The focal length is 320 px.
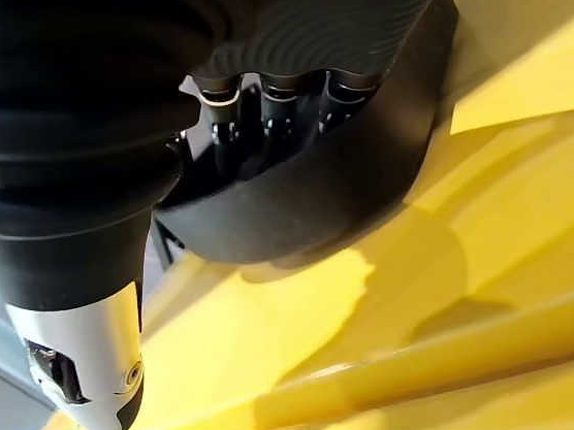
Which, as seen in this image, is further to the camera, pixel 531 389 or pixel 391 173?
pixel 391 173

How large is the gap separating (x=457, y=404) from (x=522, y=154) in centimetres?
7.7

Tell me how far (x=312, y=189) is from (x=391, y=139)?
36 mm

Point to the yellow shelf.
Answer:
[504,304]

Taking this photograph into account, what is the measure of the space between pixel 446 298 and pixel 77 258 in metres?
0.087

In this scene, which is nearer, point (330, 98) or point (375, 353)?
point (375, 353)

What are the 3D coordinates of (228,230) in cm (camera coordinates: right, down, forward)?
(-2.7, 0.7, 14.7)

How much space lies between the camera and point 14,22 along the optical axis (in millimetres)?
38

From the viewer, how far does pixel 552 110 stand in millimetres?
112

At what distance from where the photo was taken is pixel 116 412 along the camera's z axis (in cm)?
8.9

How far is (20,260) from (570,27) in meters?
0.192

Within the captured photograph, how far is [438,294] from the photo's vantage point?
90 mm

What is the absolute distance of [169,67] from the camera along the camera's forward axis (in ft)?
0.177

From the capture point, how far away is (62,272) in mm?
61

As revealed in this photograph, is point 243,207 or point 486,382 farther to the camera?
point 243,207

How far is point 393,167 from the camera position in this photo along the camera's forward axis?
133 mm

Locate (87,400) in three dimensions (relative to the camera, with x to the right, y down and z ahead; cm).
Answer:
(-5.4, 5.0, 8.3)

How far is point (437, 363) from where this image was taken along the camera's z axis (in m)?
0.082
